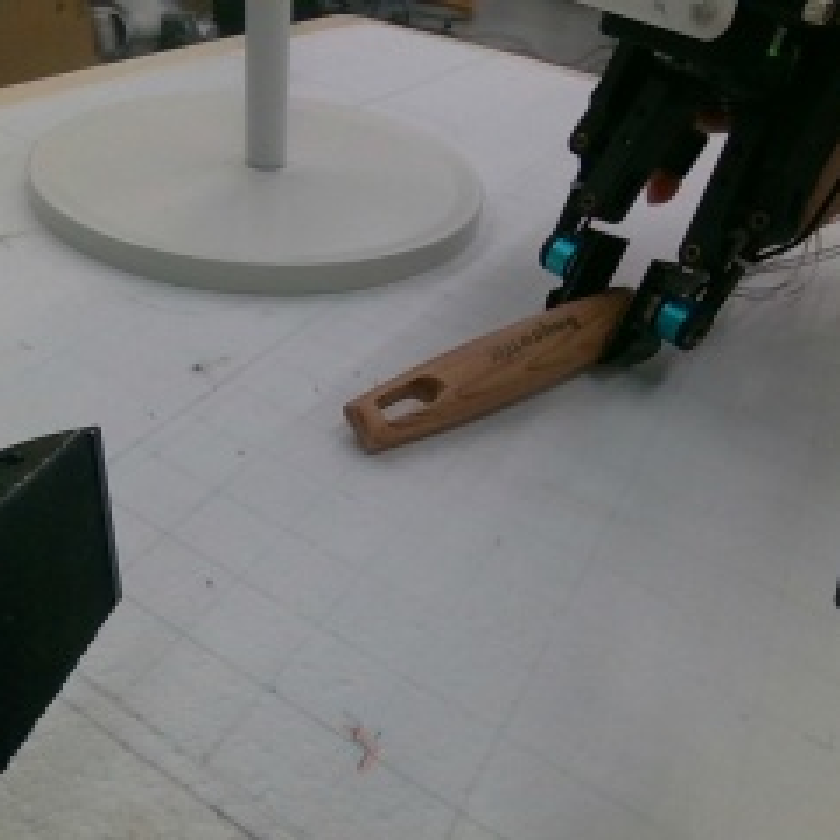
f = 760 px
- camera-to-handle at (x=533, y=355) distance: 0.25m.
